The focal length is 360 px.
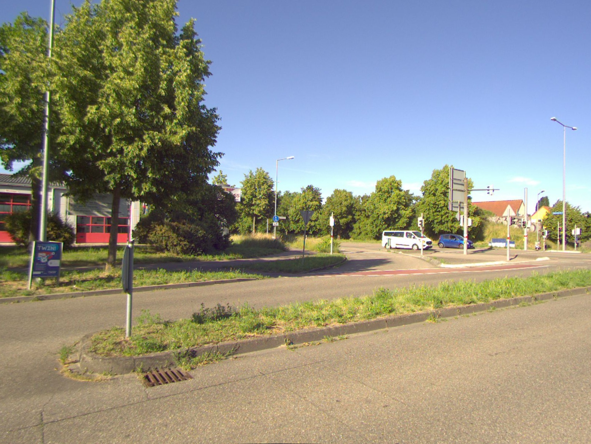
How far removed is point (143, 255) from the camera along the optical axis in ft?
56.3

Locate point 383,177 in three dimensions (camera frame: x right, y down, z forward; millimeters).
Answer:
(16719, -8186, 69755)

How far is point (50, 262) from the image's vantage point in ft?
30.2

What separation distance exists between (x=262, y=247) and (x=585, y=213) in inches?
2780

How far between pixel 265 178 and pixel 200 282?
29004mm

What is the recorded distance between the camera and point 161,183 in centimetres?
1233

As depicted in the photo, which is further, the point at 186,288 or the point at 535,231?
the point at 535,231

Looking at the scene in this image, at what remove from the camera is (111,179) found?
10.7 metres

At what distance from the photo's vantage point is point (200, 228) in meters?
20.3

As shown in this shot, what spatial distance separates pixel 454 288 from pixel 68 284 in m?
9.72

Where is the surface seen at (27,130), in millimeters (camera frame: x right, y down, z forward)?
(-7352, -2401, 9724)

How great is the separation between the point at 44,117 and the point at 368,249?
28431 millimetres

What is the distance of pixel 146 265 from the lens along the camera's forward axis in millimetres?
14647

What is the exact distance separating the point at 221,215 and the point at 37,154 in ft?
52.0

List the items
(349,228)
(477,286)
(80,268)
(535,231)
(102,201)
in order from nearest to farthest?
(477,286) → (80,268) → (102,201) → (535,231) → (349,228)

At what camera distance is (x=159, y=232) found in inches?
743

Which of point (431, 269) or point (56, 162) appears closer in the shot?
point (56, 162)

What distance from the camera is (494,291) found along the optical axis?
8542 millimetres

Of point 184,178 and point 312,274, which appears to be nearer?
point 184,178

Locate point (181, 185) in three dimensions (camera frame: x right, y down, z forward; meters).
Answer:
(-3.67, -1.13, 11.58)

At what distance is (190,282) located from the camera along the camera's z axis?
1124cm

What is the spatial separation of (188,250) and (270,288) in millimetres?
10813

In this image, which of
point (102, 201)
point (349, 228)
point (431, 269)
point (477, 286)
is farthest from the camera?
point (349, 228)
